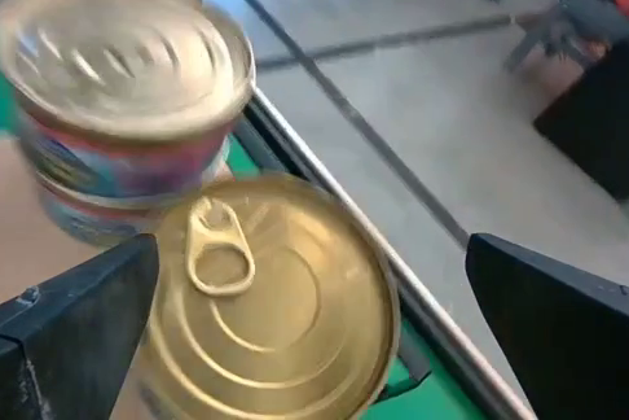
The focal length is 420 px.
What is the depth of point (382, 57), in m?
2.339
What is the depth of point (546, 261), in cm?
8.6
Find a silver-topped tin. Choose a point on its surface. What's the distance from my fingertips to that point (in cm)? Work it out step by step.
Where the fingertips would meet: pixel (324, 259), depth ≈ 10.9 cm
Silver-topped tin: pixel (119, 77), depth ≈ 14.4 cm
Ahead = object depth − fingertip depth = 14.4 − 10.9 = 3.5 cm
Right of the fingertips ≈ -6.7 cm
Down from the fingertips ≈ -5.7 cm
Distance = √(ahead² + right² + down²) = √(3.5² + (-6.7)² + (-5.7)²) = 9.5 cm
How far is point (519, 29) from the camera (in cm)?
313.8
